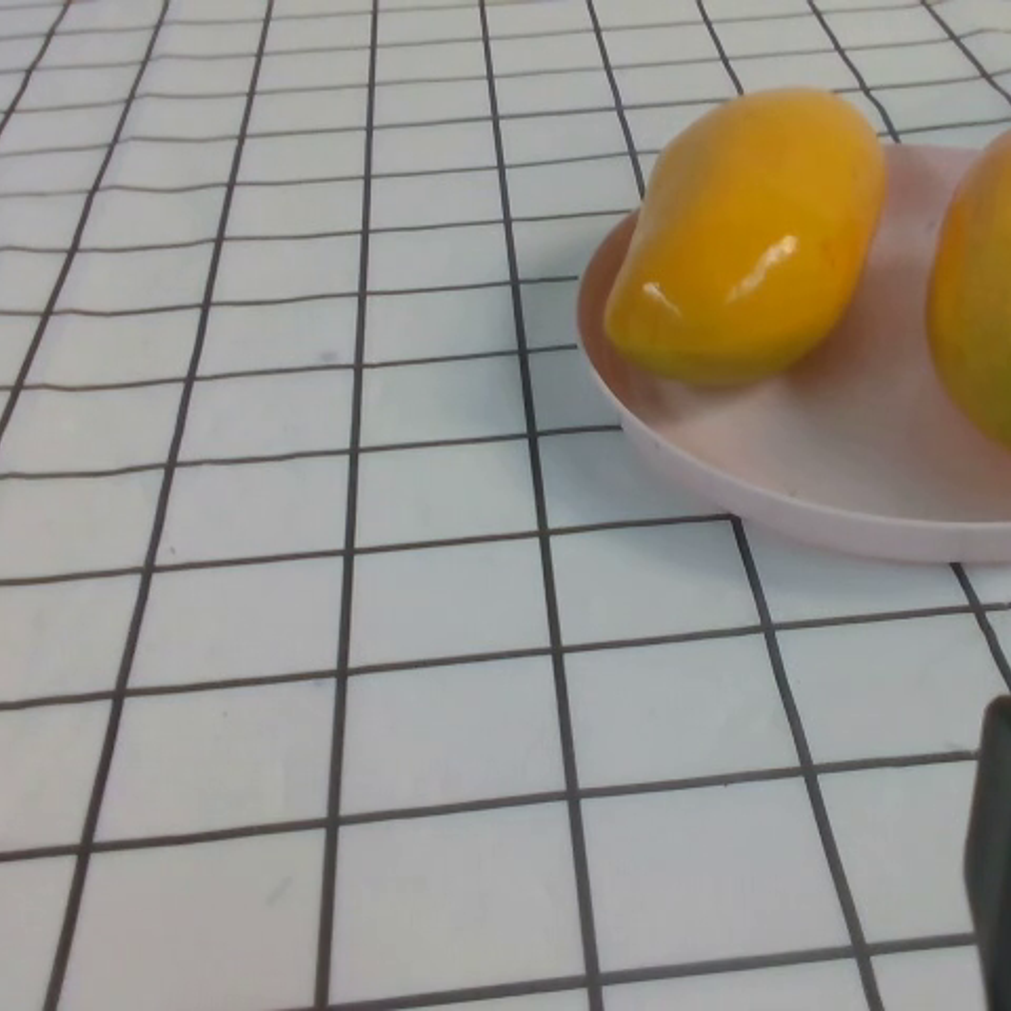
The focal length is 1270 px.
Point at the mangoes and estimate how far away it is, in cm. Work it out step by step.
Location: (746, 234)
Opposite edges: (645, 199), (860, 275)
Span in pixels = √((860 - 645)² + (275 - 199)²) = 228 px
True span ≈ 6.0 cm
Depth = focal length × true span / span in pixels = 1270 × 6.0 / 228 = 33.4 cm
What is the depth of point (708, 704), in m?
0.273
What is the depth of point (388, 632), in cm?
29.4
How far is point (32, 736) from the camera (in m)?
0.276
